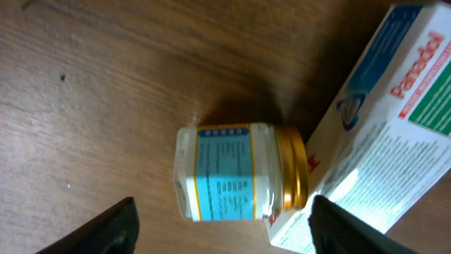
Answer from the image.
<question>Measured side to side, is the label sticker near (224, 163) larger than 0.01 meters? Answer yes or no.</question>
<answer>yes</answer>
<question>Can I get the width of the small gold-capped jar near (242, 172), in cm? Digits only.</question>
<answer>5</answer>
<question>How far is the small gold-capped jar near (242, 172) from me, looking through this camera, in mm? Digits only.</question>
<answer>82</answer>
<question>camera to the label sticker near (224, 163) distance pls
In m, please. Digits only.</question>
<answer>0.08</answer>
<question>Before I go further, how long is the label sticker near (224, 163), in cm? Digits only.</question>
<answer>4</answer>
